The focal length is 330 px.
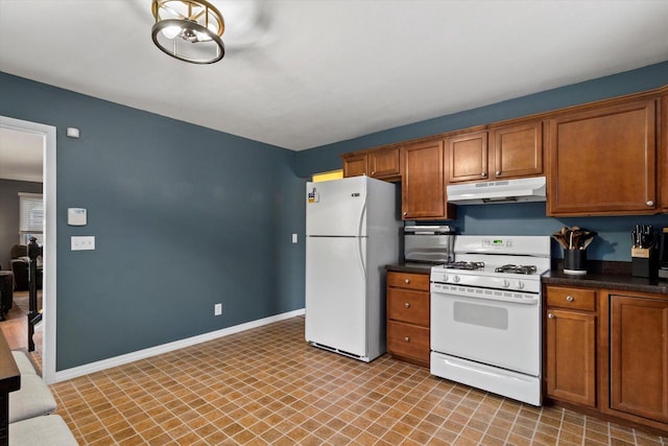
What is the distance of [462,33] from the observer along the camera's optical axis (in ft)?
6.61

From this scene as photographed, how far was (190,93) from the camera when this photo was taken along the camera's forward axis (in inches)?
114

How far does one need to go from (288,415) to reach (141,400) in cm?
112

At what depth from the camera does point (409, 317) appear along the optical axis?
308 cm

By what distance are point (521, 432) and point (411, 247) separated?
182 cm

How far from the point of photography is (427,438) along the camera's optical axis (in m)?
2.00

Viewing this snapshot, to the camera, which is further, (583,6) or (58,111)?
(58,111)

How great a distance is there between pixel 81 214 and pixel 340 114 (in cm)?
254

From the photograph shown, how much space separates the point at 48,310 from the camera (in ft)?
8.85

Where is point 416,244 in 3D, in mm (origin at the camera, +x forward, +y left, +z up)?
(3465, -866, -229)

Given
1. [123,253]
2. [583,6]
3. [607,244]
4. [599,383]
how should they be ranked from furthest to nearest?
[123,253], [607,244], [599,383], [583,6]

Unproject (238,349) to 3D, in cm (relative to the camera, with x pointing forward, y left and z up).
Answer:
(349, 101, -133)

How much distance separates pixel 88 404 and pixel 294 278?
9.11 ft

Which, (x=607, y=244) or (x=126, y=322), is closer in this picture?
(x=607, y=244)

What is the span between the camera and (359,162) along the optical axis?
3.83m

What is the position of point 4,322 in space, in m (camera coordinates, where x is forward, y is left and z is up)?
(4.51, 4.47, -1.35)

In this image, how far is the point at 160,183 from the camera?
3398mm

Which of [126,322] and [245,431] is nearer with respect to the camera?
[245,431]

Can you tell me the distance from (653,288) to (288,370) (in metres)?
2.68

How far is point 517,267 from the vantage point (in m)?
2.70

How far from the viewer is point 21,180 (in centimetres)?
739

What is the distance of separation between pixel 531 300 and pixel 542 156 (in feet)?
3.77

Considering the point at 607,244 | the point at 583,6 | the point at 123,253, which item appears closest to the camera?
the point at 583,6
